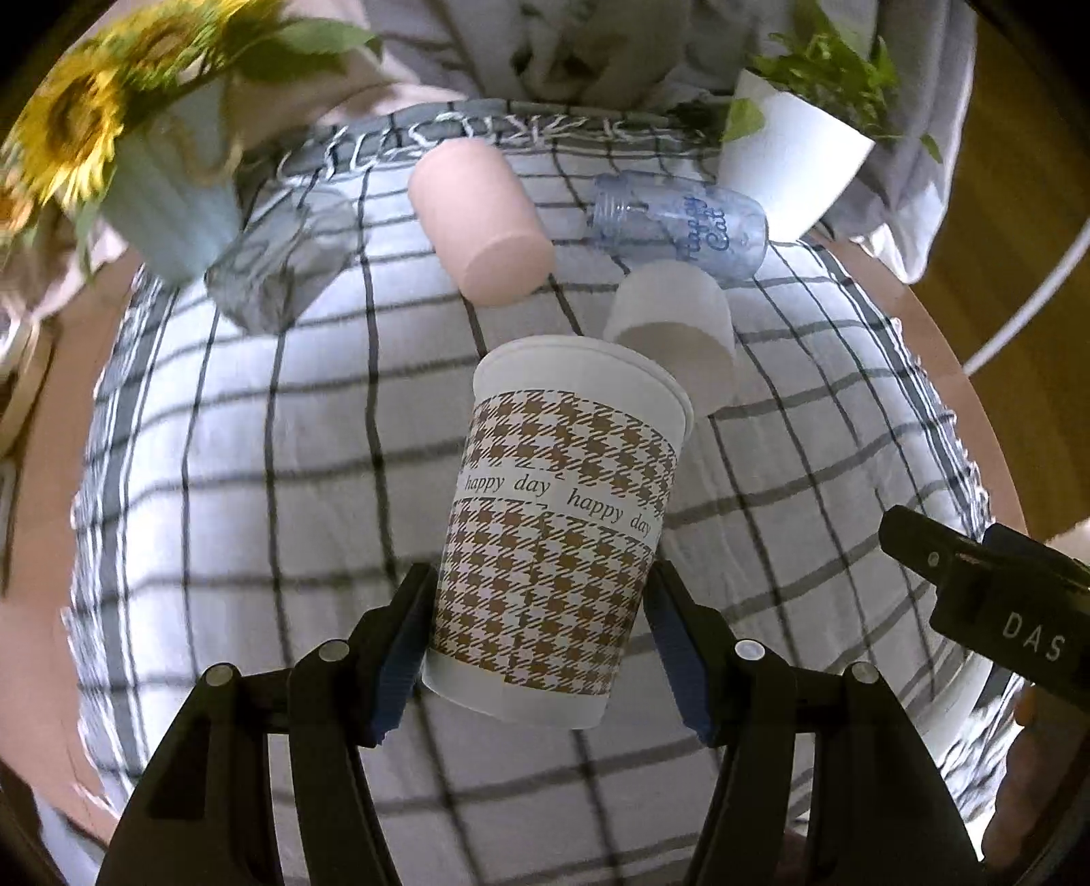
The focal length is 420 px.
Input: Tell me the distance between the camera and the paper cup at column 580, row 429.
Output: 9.3 cm from the camera.
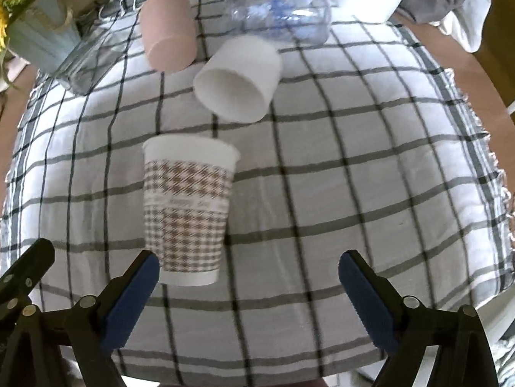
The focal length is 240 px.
Input: Tell me the distance between the camera and the houndstooth paper cup at column 187, row 171.
Output: 13.8 cm from the camera.
